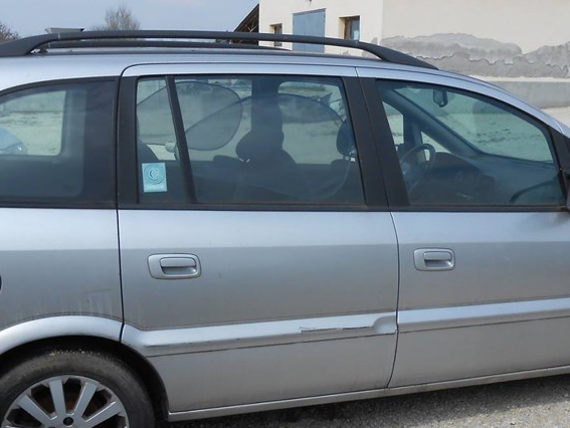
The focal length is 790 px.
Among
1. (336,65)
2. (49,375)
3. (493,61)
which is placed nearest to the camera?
(49,375)

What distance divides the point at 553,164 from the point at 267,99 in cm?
149

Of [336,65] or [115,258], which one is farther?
[336,65]

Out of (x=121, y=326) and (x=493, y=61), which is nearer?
(x=121, y=326)

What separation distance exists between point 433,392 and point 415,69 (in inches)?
70.7

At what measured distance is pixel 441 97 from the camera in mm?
3898

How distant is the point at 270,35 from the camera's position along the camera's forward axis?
13.3ft

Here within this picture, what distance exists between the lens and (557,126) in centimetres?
400

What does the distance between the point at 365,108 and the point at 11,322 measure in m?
1.81

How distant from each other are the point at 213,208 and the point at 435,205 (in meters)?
1.06

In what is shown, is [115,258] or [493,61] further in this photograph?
[493,61]

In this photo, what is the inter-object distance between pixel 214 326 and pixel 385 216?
0.91 metres

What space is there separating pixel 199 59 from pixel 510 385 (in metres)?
2.57

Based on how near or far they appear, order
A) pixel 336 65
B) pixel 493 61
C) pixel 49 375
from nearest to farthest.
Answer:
pixel 49 375
pixel 336 65
pixel 493 61

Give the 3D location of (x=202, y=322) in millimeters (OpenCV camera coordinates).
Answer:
(-343, 450, 3255)

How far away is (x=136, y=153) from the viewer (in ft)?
10.7

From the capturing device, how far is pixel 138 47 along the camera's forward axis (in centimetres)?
377

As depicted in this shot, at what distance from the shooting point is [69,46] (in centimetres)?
378

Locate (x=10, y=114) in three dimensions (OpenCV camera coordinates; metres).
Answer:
(-1.10, -0.40, 3.19)

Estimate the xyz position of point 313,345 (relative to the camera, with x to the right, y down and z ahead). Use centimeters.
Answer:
(12, 58, 343)

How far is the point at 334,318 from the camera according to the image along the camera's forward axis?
3441 millimetres

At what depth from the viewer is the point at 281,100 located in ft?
11.8

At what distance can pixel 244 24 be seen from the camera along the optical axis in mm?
28148
